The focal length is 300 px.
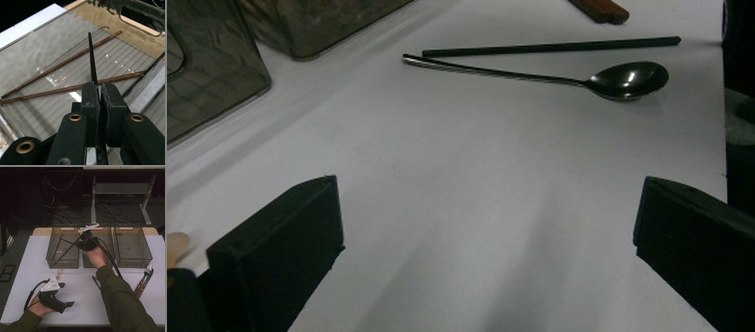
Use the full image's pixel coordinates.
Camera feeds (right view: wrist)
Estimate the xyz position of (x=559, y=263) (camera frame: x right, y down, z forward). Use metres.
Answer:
(0.044, 0.044, 0.135)

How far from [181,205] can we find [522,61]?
0.22 m

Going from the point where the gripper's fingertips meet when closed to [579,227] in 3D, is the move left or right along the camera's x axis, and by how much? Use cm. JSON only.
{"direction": "right", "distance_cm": 4.8}

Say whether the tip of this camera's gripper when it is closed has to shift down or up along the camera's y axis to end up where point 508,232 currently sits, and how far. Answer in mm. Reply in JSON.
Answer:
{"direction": "down", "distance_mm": 24}

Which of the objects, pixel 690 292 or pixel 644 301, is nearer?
pixel 690 292

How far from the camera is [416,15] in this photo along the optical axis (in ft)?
0.84

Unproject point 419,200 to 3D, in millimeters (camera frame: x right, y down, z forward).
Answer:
(-20, 16, 148)

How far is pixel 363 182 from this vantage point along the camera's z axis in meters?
0.15

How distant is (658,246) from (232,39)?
0.20 meters

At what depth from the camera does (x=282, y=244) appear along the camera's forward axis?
2.50 inches

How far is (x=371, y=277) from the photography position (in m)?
0.12

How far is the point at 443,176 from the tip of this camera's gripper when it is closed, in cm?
4.8

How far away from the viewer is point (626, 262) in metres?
0.14

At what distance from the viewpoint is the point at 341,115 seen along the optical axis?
0.578ft

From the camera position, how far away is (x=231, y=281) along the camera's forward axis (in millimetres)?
53

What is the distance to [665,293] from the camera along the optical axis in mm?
131

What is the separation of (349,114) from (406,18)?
0.12 meters

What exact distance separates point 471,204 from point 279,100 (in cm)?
13.1

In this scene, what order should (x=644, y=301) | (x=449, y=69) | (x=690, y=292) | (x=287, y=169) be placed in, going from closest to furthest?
(x=690, y=292) → (x=644, y=301) → (x=287, y=169) → (x=449, y=69)

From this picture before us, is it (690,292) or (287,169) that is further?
(287,169)

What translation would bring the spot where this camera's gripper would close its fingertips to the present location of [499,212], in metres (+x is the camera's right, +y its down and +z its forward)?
(0.009, 0.015, 0.034)

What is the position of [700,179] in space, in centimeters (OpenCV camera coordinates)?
(14.1, 0.8, 17.6)

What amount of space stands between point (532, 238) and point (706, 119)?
0.17 meters

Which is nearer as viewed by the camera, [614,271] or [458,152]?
[614,271]

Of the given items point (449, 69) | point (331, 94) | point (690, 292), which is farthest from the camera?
point (449, 69)

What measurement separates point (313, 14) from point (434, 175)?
131mm

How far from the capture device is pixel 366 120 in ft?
0.58
